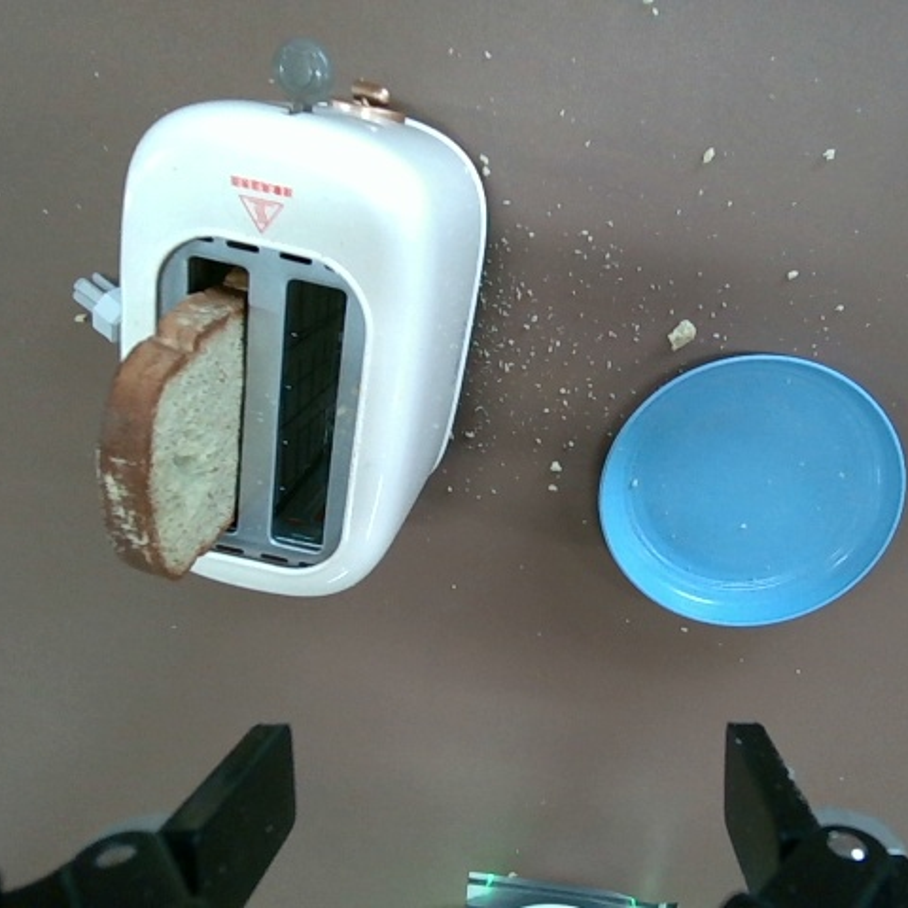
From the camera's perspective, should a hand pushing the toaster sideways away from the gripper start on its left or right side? right
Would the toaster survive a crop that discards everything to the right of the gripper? yes
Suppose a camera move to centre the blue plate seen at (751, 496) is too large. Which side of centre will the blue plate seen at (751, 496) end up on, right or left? left
